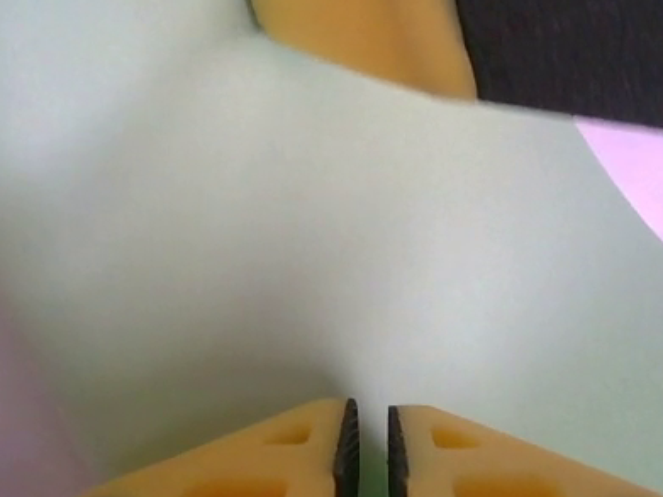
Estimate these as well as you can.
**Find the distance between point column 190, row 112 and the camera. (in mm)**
86

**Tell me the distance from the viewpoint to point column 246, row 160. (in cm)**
9

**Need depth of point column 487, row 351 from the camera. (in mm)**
106

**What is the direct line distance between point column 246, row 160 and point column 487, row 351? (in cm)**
5

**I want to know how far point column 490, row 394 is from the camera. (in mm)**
107

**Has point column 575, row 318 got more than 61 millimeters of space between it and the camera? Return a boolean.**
True

